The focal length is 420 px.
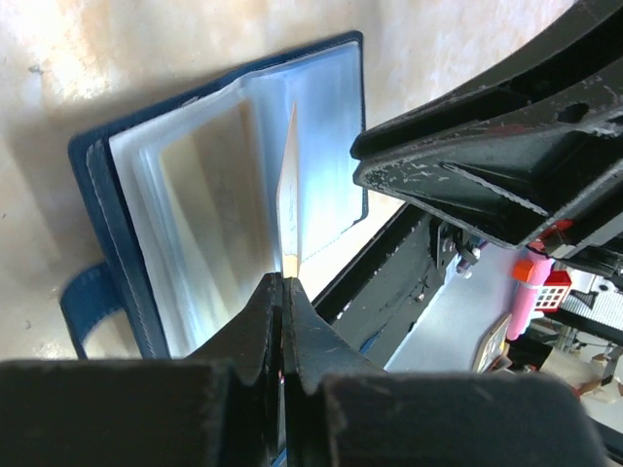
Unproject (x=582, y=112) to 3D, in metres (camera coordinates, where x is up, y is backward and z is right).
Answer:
(0.041, -0.148, 0.091)

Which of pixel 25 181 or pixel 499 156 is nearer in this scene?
pixel 25 181

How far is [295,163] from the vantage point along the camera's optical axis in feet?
0.605

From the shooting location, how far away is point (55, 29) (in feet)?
0.347

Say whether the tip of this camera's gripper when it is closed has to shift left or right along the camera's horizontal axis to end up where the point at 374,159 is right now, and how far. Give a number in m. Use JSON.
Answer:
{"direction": "right", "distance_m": 0.037}

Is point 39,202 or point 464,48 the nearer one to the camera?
point 39,202

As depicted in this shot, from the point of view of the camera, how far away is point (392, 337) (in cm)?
37.8

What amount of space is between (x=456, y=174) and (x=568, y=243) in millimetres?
56

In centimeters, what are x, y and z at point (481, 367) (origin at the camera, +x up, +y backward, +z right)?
(-22.8, -73.7, 28.8)

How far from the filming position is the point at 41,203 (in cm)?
11.6

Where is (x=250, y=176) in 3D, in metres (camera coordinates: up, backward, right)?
(0.023, -0.171, -0.025)

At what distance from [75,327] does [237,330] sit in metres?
0.074

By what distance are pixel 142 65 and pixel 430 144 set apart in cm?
10.9

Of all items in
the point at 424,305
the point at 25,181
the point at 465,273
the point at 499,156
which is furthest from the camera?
the point at 465,273

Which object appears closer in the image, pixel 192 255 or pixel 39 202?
pixel 39 202

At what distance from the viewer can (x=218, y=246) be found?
0.540 feet

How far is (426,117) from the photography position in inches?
7.12

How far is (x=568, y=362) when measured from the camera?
14.888 ft

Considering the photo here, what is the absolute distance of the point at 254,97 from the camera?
0.529 ft

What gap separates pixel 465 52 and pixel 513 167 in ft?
0.584

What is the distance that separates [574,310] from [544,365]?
0.730 metres

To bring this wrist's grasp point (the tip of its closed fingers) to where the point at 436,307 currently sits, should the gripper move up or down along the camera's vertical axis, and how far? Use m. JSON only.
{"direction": "down", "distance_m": 0.061}

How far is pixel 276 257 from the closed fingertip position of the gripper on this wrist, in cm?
5.1

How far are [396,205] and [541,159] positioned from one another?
13.8cm

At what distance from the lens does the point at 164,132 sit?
0.427ft

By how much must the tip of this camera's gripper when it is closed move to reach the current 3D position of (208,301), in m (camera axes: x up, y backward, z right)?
(-0.008, -0.016, -0.030)

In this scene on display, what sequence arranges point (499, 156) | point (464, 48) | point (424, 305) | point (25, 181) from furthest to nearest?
point (424, 305) > point (464, 48) > point (499, 156) > point (25, 181)
